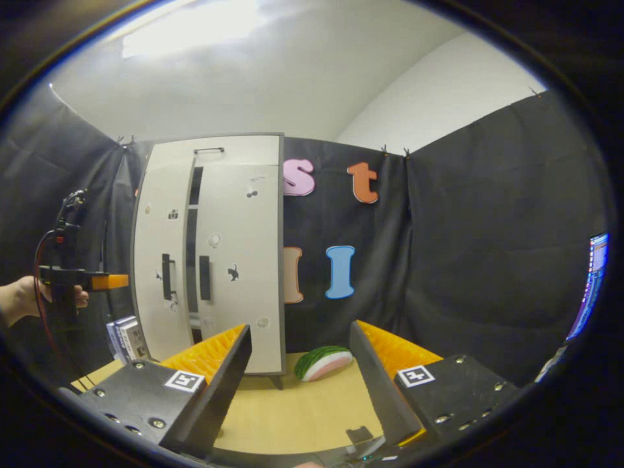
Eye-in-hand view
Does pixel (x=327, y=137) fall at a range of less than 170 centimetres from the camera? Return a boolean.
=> false
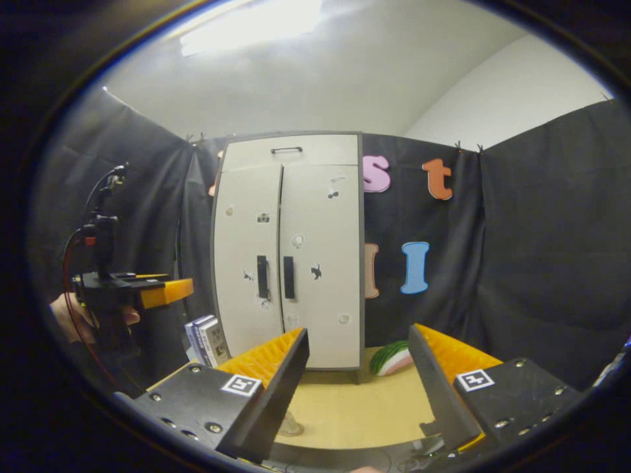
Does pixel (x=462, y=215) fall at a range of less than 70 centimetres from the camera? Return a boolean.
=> false
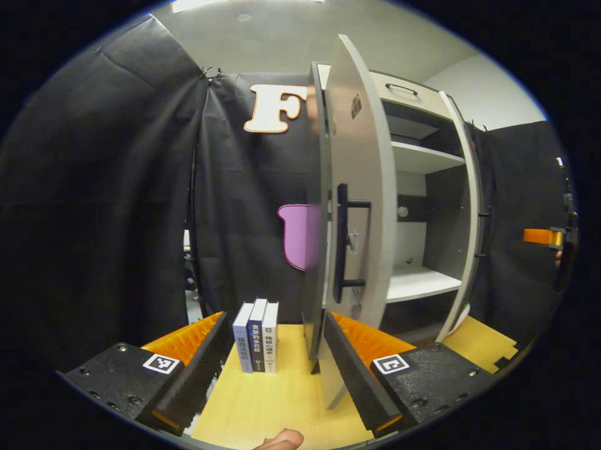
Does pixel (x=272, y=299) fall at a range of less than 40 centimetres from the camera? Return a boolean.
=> false
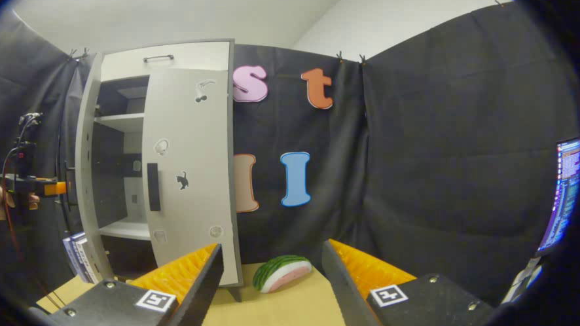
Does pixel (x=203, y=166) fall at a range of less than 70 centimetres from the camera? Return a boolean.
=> true
